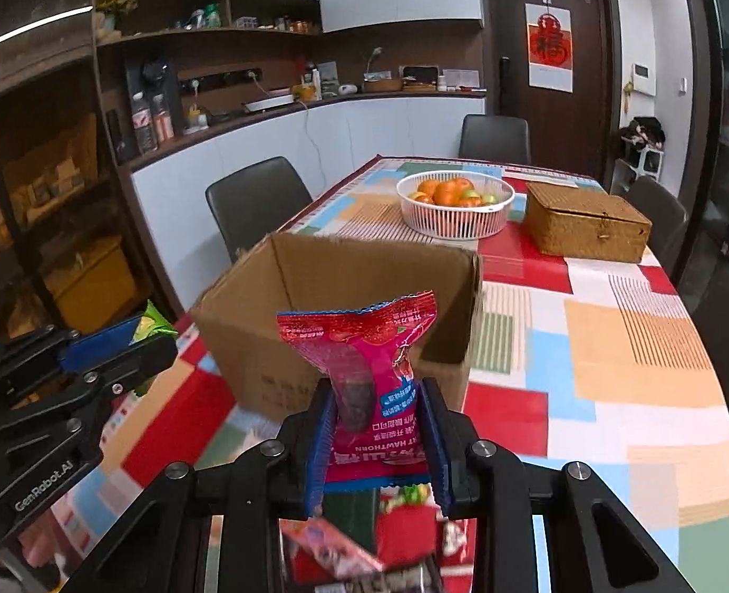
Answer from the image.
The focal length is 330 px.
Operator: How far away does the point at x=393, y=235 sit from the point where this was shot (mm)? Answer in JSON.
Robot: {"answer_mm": 654}
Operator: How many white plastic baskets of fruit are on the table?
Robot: There is one white plastic basket of fruit on the table.
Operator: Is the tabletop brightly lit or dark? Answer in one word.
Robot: Bright
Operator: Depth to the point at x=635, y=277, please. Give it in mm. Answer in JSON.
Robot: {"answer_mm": 452}
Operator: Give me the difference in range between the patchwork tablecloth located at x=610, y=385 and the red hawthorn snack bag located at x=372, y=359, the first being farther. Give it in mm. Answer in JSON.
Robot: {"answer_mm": 201}
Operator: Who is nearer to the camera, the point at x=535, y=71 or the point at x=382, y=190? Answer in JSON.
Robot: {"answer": "point at x=382, y=190"}
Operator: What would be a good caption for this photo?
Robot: A robot gripper holds a snack packet in front of an open cardboard box on a dining table.
